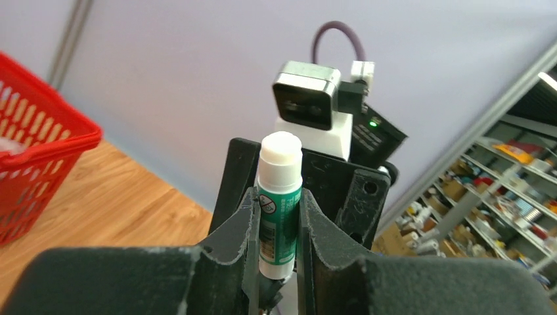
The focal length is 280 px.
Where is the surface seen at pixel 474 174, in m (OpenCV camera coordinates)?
(3.227, 0.236, 4.757)

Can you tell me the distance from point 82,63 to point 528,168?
17.510 ft

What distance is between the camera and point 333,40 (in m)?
0.708

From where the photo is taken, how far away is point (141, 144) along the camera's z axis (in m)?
0.865

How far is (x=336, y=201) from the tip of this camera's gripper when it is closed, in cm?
5.9

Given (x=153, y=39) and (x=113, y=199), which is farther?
(x=153, y=39)

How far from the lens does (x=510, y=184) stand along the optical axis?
14.027ft

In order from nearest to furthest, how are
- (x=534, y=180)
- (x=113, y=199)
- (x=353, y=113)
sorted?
(x=353, y=113) < (x=113, y=199) < (x=534, y=180)

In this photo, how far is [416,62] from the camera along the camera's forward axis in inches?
27.50

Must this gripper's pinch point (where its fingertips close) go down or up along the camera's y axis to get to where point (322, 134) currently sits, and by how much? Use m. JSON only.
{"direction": "up", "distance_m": 0.036}

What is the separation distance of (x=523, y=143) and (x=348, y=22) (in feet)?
17.065

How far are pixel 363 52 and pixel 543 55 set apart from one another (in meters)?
0.414

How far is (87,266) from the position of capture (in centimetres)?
3.2

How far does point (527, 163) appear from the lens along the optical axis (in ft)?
13.530

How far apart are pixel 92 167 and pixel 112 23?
39.3 centimetres

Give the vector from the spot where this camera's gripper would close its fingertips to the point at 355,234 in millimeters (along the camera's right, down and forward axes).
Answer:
(45, 28, 23)

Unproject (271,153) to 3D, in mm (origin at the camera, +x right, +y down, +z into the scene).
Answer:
(-5, -3, 110)

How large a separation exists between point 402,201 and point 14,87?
86.3cm

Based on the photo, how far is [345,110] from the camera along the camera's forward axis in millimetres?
194

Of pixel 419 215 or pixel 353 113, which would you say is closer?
pixel 353 113

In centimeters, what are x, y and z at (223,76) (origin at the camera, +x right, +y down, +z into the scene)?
(-16.3, -22.8, 77.1)

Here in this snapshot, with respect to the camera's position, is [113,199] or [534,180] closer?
[113,199]

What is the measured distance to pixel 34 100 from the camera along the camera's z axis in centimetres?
43.6

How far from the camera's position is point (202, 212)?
0.814 metres

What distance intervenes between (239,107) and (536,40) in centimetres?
73.6

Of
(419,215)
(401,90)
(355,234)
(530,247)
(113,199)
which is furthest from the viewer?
(530,247)

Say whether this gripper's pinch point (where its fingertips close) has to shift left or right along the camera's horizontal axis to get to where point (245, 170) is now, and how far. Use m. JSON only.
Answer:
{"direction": "left", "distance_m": 0.024}
